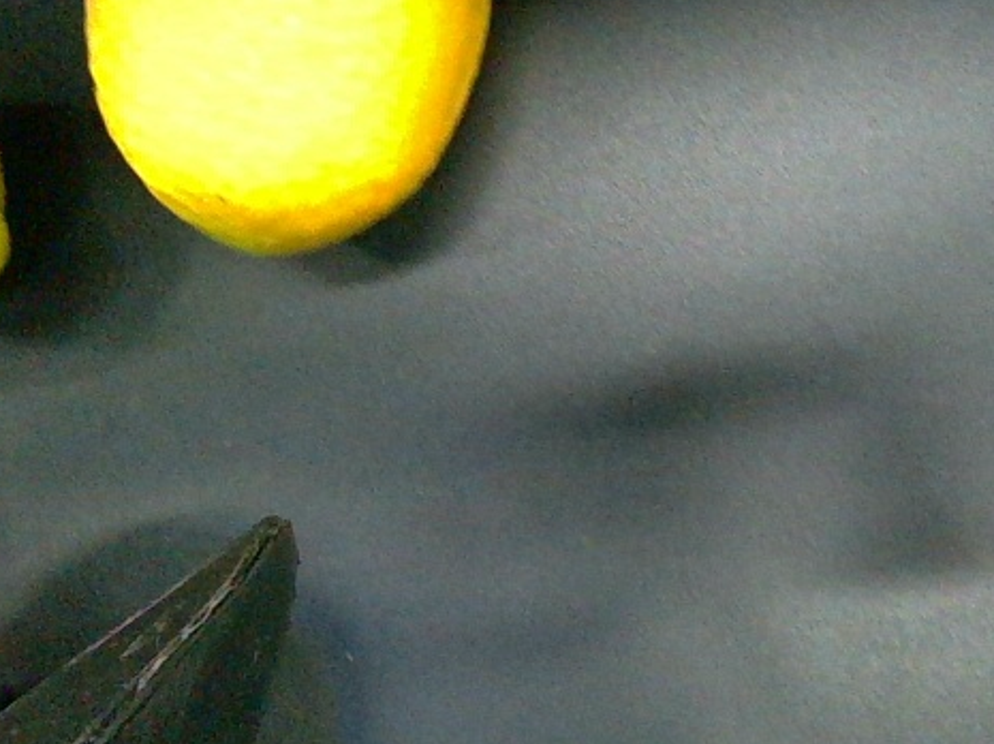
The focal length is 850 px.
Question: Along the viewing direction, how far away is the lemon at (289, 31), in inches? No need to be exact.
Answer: 5 inches

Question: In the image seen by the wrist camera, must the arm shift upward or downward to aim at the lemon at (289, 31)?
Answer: up

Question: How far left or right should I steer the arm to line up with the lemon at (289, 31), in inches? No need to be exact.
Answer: 2 inches left

